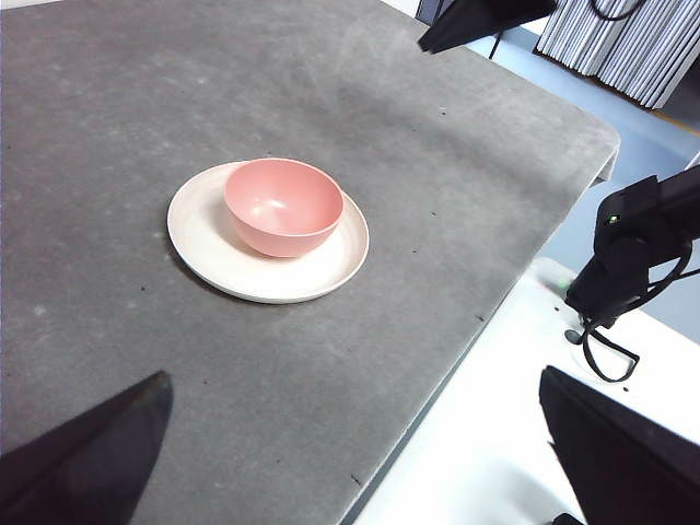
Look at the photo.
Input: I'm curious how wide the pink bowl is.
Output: 114 millimeters.
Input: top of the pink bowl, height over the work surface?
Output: 58 millimeters.
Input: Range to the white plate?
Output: 504 millimeters.
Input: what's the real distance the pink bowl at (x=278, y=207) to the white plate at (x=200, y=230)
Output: 89 millimeters.
